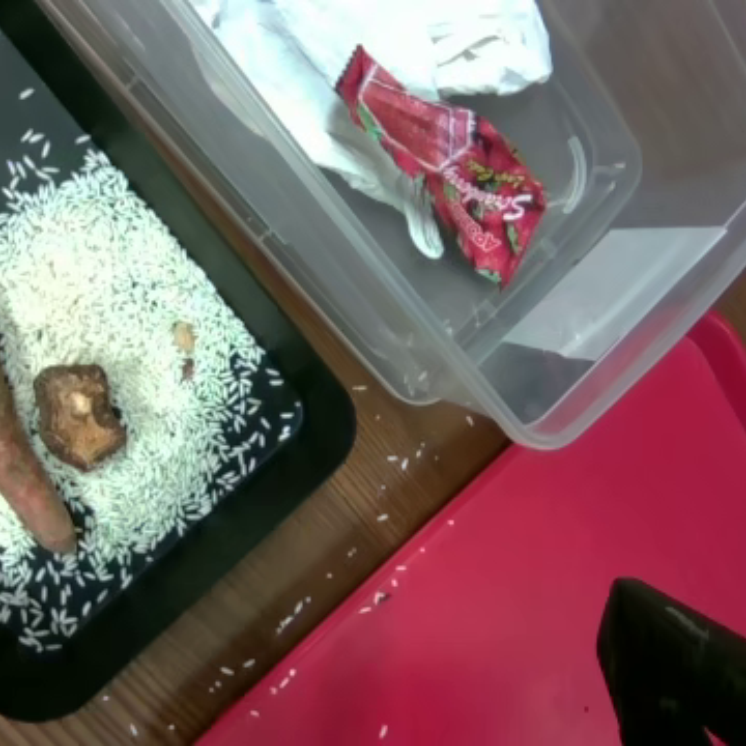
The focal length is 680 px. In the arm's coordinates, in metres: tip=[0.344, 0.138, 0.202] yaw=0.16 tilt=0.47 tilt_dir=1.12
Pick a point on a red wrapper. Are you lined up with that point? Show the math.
Red wrapper: at (446, 146)
Going straight down, the gripper lands at: (141, 415)
Error right in the image ≈ 0.132 m
Error up in the image ≈ 0.121 m
Image right, in the arm's axes = (cos(yaw), sin(yaw)) = (cos(0.16), sin(0.16)) = (0.987, 0.159)
Image up, in the arm's axes = (-sin(yaw), cos(yaw)) = (-0.159, 0.987)
Move = error right * image right + error up * image up = 0.132 * (0.987, 0.159) + 0.121 * (-0.159, 0.987) = (0.111, 0.140) m
Target = tip + move = (0.344, 0.138) + (0.111, 0.140) = (0.455, 0.278) m
Distance to move = sqrt(0.111^2 + 0.140^2) = 0.179 m
Lined up (within 0.02 m)? 0.179 >= 0.02, so no
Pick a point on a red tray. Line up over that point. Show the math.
Red tray: at (676, 504)
Going straight down, the gripper lands at: (141, 415)
Error right in the image ≈ 0.310 m
Error up in the image ≈ -0.062 m
Image right, in the arm's axes = (cos(yaw), sin(yaw)) = (cos(0.16), sin(0.16)) = (0.987, 0.159)
Image up, in the arm's axes = (-sin(yaw), cos(yaw)) = (-0.159, 0.987)
Move = error right * image right + error up * image up = 0.310 * (0.987, 0.159) + (-0.062) * (-0.159, 0.987) = (0.316, -0.012) m
Target = tip + move = (0.344, 0.138) + (0.316, -0.012) = (0.660, 0.126) m
Distance to move = sqrt(0.316^2 + (-0.012)^2) = 0.316 m
Lined up already (within 0.02 m)? 0.316 >= 0.02, so no
